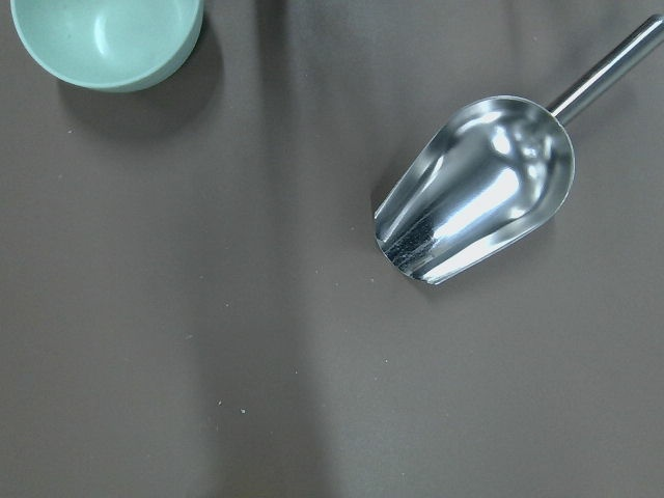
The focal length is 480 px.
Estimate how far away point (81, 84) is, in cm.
33.4
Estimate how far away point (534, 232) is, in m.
0.37
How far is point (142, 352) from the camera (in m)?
0.38
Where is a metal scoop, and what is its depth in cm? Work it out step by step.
Position in the image: (477, 191)
Edges: (498, 95), (564, 200)
Size in pixels = sqrt((564 - 498)^2 + (200 - 95)^2) = 124 px
Real size ≈ 8.5 cm
Depth = focal length * real size / size in pixels = 480 * 8.5 / 124 = 32.9 cm
